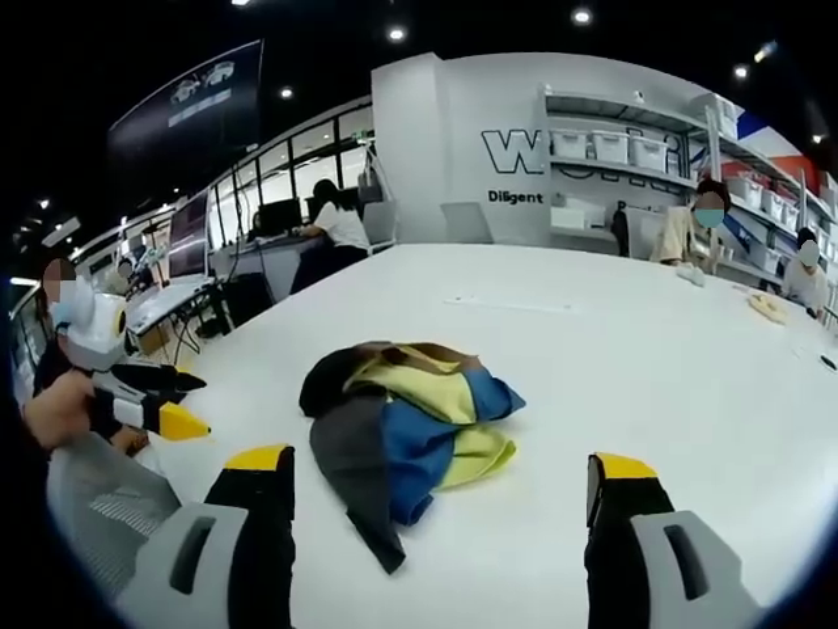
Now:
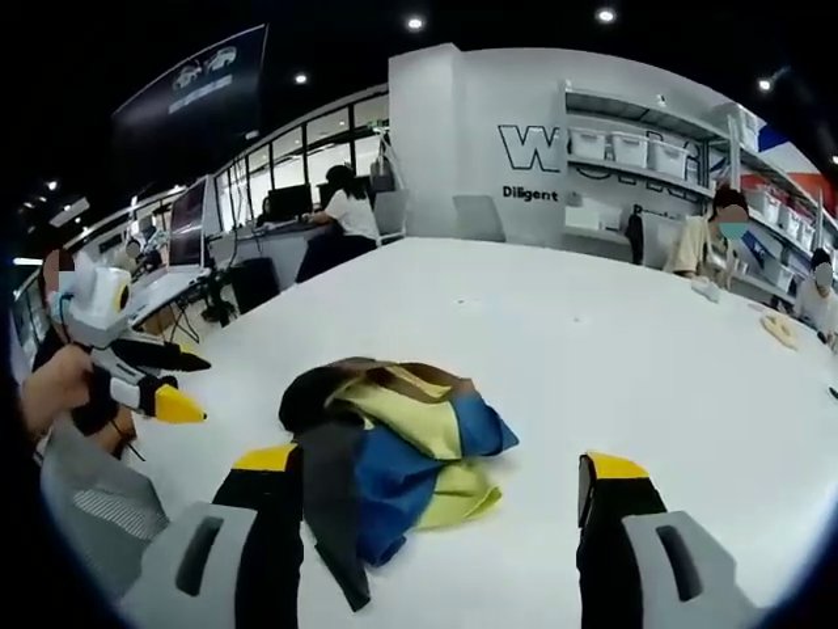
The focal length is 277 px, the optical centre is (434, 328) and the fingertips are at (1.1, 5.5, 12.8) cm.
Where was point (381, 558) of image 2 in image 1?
[412, 517]
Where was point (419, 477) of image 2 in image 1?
[440, 440]
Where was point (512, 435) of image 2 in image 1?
[519, 399]
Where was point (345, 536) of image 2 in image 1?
[375, 501]
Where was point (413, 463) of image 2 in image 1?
[433, 427]
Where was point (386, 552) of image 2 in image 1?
[416, 510]
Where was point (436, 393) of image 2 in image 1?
[447, 368]
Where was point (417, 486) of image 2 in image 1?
[438, 448]
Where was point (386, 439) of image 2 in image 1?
[407, 409]
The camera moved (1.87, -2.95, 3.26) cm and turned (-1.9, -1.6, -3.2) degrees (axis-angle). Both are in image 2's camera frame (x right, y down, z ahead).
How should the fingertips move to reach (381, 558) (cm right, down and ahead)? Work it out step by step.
In image 1: (412, 517)
Lens distortion: too large to triangulate
Depth ≈ 15.0 cm
Right of the camera ≈ -3.9 cm
Down from the camera ≈ 17.1 cm
From the fingertips = (right, down, depth) - fingertips = (-3.9, 17.1, 15.0) - (1.1, 5.5, 12.8) = (-5.0, 11.6, 2.2) cm
If I closed now, would that point be between the fingertips? no
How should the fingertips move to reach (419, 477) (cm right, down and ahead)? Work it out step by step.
In image 1: (440, 440)
Lens distortion: too large to triangulate
Depth ≈ 21.1 cm
Right of the camera ≈ -1.3 cm
Down from the camera ≈ 12.7 cm
From the fingertips = (right, down, depth) - fingertips = (-1.3, 12.7, 21.1) - (1.1, 5.5, 12.8) = (-2.4, 7.2, 8.3) cm
If I closed now, would that point be between the fingertips? no
